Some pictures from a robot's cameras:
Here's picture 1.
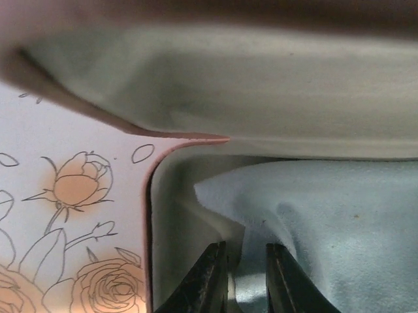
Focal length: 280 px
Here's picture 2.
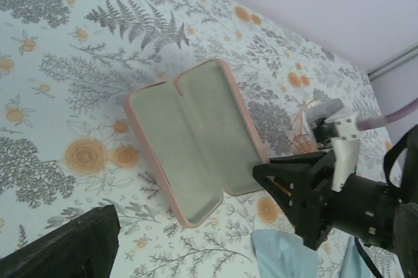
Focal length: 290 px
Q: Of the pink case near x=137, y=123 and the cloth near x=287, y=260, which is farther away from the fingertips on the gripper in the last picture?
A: cloth
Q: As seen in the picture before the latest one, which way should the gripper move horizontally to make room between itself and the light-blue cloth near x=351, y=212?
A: left
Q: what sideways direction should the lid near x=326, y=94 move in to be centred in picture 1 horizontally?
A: left
